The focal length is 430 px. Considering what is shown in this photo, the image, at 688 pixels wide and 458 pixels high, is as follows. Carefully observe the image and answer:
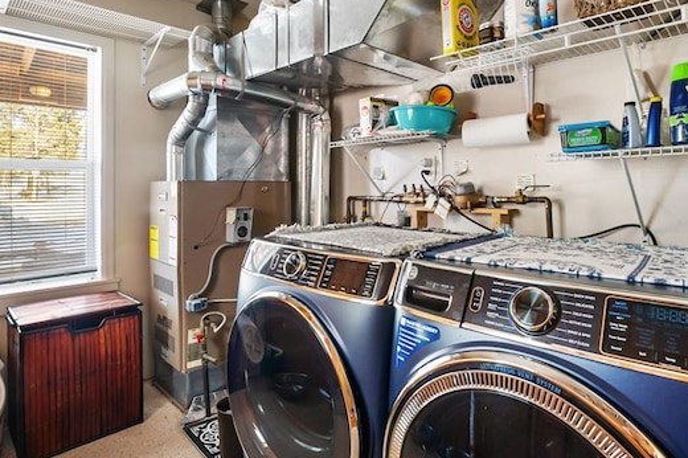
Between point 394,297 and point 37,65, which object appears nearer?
point 394,297

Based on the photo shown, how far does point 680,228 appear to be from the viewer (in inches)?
59.4

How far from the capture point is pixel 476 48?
1591 millimetres

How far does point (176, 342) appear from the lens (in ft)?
8.28

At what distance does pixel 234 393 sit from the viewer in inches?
63.6

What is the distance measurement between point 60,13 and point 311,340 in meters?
2.36

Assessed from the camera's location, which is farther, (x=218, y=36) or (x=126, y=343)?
(x=218, y=36)

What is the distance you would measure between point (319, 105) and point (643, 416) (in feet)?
7.76

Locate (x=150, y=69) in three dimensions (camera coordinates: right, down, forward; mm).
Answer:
(-1311, -1078, 2899)

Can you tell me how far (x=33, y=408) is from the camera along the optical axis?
2.05 metres

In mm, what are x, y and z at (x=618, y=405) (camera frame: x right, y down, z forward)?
(460, 296, 706)

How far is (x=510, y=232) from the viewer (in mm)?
1687

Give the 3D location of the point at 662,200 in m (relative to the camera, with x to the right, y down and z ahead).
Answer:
(1.16, -0.10, 1.55)

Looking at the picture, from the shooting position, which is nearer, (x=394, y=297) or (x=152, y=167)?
(x=394, y=297)

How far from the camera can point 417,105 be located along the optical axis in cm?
193

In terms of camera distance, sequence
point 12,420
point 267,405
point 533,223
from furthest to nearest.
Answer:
point 12,420 → point 533,223 → point 267,405

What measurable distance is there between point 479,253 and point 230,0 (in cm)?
258

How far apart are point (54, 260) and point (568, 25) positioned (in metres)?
2.95

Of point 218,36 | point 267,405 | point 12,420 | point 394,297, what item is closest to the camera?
point 394,297

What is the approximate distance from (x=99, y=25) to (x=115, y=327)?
1.73 meters

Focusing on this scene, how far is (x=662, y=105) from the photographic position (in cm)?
141

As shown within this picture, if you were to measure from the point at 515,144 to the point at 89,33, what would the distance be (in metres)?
2.58

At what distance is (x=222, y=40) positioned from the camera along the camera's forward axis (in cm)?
277
